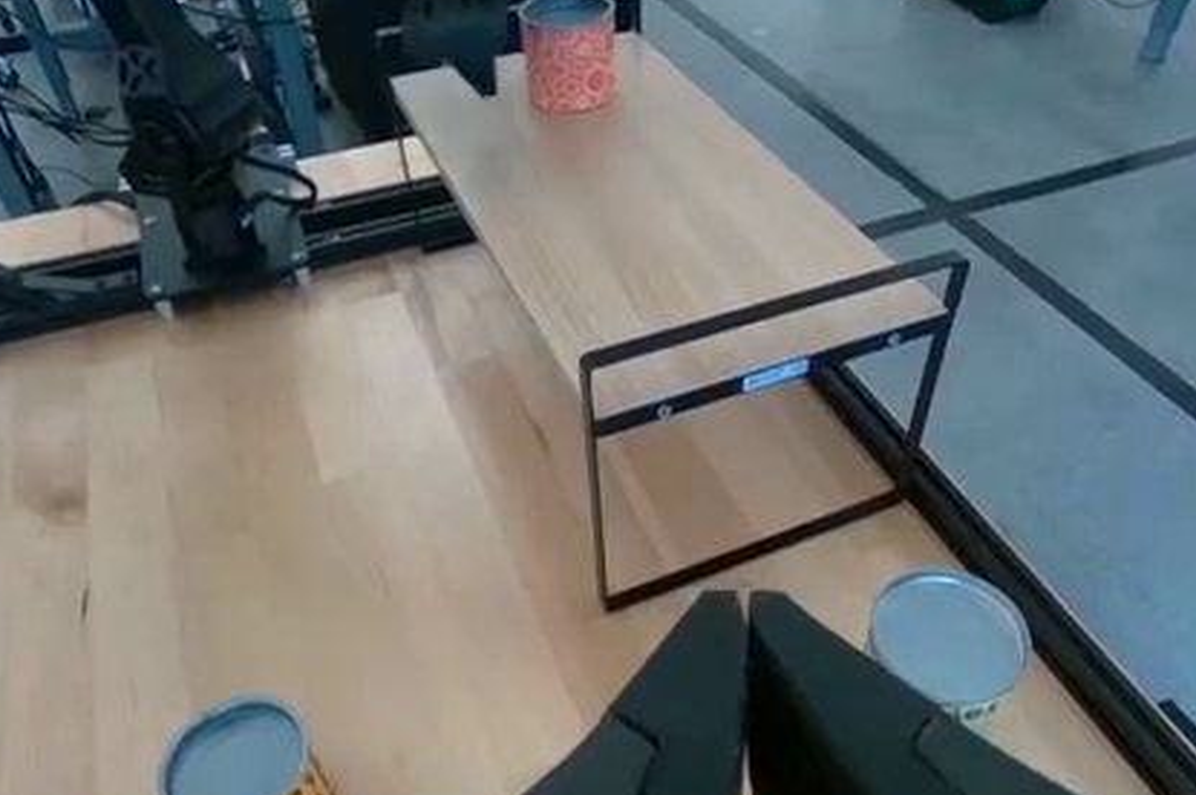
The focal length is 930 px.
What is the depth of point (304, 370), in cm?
67.6
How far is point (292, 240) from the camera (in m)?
0.747
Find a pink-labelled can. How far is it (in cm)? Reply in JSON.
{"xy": [566, 53], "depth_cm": 61.8}
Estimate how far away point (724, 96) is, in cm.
294.9
